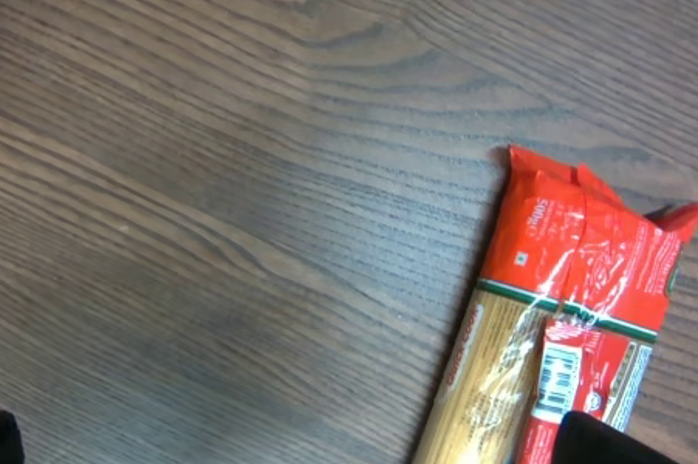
How far to the side of the end effector does the red pasta packet at (619,271) lie? A rough figure will do. Reply in plain English. That's 147 millimeters to the right.
Going 260 millimeters along the direction the fingers point: short of the red pasta packet at (619,271) still? Yes or no? no
